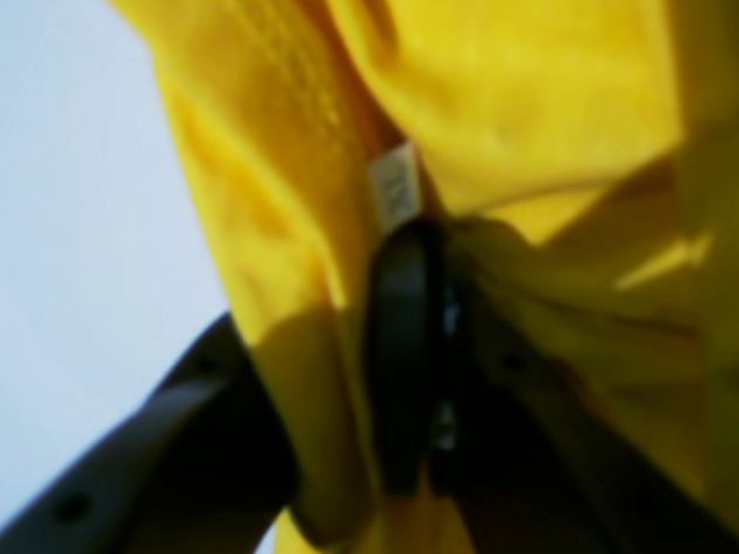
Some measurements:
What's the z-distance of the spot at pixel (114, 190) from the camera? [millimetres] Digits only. 127
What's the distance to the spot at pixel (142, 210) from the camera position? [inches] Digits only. 5.0
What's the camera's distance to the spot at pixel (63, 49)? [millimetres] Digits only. 117
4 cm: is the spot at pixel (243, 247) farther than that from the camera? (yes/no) yes
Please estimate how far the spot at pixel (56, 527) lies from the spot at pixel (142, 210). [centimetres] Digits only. 7.9
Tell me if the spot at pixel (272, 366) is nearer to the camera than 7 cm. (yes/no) no
